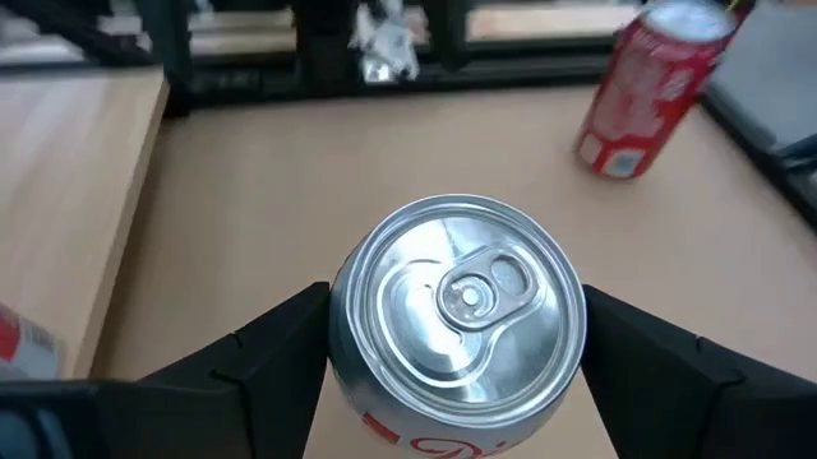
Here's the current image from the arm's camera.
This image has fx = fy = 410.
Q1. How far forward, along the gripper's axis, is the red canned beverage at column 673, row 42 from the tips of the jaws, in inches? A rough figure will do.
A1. The red canned beverage at column 673, row 42 is 7 inches ahead.

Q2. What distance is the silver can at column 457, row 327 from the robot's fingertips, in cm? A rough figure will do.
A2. Close to 2 centimetres.

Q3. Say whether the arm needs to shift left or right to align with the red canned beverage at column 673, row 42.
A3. Right, as far as I can tell.

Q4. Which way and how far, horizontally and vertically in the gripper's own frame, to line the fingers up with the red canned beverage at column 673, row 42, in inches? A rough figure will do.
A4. The gripper should go 6 inches to the right and 3 inches up.

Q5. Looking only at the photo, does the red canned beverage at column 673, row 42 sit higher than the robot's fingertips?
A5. Yes.

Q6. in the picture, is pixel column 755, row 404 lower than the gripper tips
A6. Yes.

